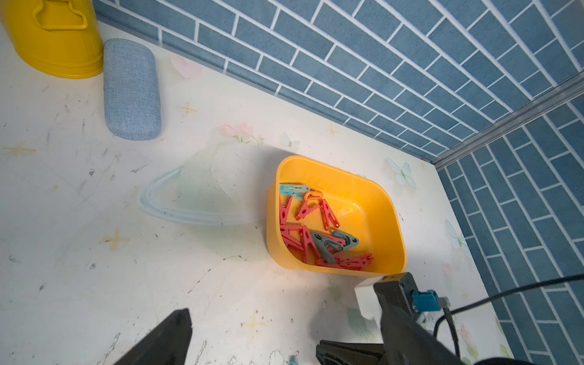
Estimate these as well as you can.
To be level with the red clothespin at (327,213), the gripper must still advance 25.7 cm.
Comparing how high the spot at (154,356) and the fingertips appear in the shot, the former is lower.
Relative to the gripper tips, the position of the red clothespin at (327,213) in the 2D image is higher.
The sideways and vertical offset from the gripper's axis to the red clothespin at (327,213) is 7.7 cm right and 11.1 cm down.
